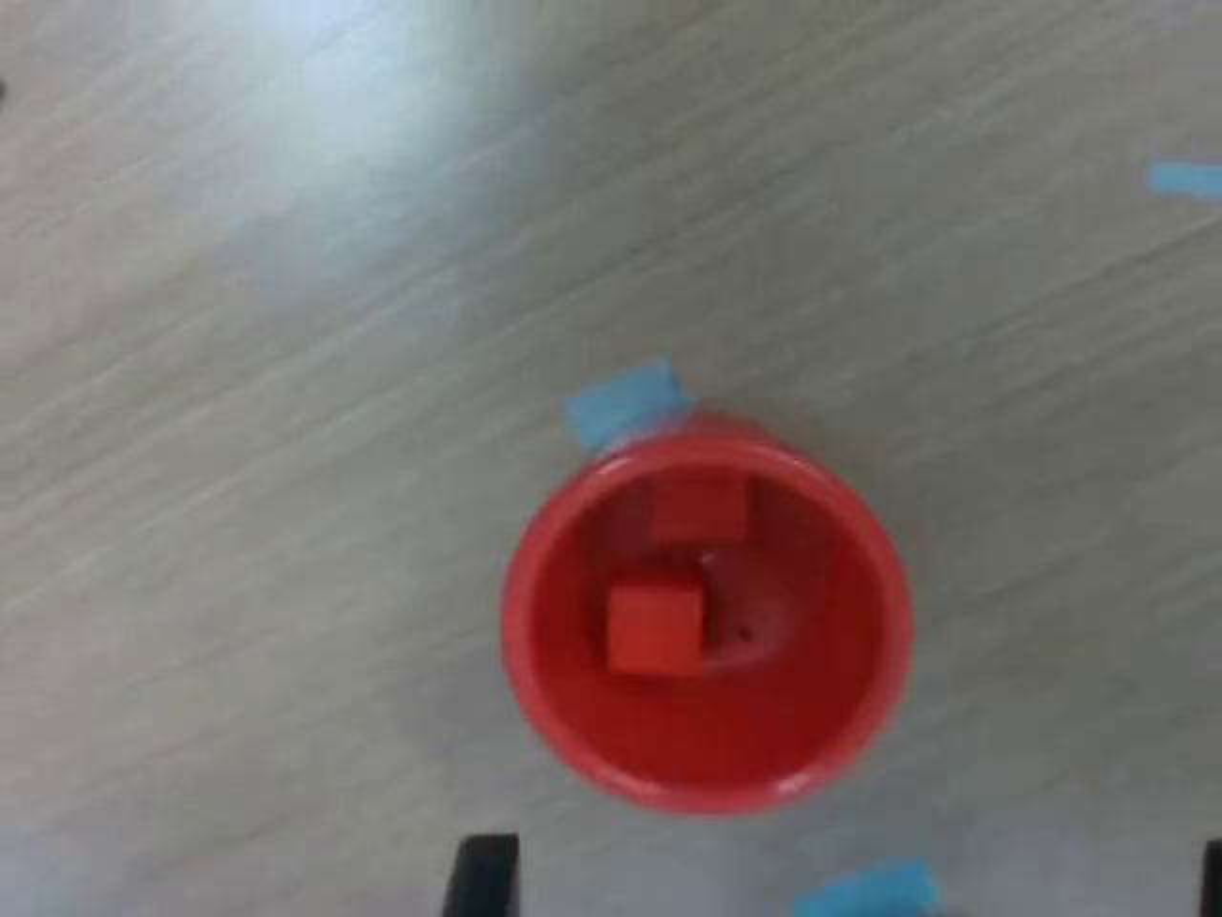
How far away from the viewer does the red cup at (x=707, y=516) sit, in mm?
317 mm.
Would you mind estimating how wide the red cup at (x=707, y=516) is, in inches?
roughly 4 in
